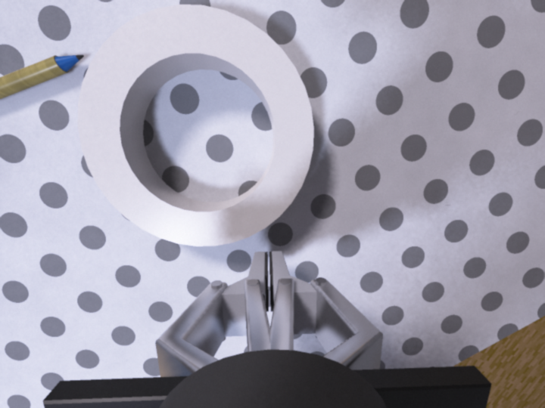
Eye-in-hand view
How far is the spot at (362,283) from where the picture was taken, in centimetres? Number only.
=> 17.0
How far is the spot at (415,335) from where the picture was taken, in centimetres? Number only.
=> 18.2
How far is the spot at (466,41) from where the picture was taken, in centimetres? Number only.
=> 13.8
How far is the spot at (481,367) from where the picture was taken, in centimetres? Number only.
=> 118.1
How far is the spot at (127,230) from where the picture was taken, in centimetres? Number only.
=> 15.4
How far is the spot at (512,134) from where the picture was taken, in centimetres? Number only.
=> 15.1
